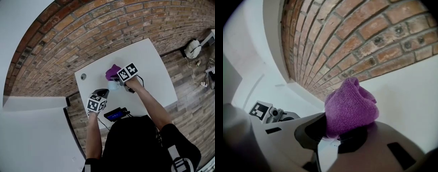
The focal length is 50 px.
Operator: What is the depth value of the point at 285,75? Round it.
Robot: 0.77 m from the camera.
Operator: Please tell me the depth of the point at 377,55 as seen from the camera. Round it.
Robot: Roughly 0.16 m.
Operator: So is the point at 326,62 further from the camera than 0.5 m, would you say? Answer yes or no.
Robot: no
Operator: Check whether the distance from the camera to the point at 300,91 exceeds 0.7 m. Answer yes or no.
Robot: yes
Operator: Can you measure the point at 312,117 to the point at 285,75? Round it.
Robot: roughly 1.04 m
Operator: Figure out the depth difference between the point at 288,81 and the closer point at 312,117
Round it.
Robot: That's about 0.96 m.
